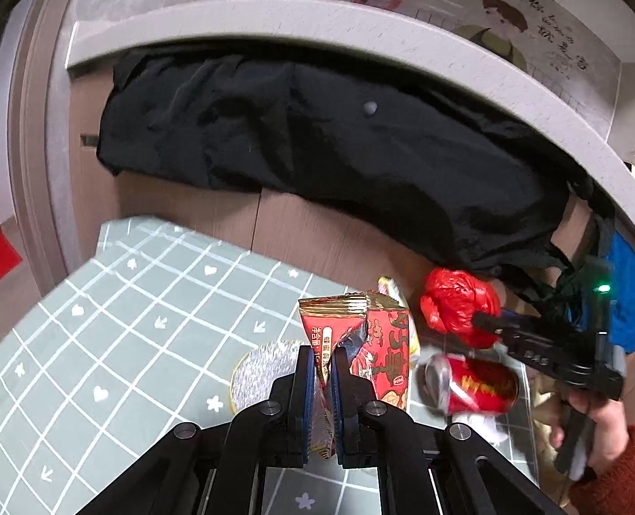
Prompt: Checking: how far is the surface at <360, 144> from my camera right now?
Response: Looks like 25.1 cm.

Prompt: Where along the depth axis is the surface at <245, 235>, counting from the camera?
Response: It's roughly 37.1 cm from the lens.

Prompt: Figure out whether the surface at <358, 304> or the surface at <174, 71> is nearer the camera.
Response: the surface at <358, 304>

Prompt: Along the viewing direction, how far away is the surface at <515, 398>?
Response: That's 20.1 cm.

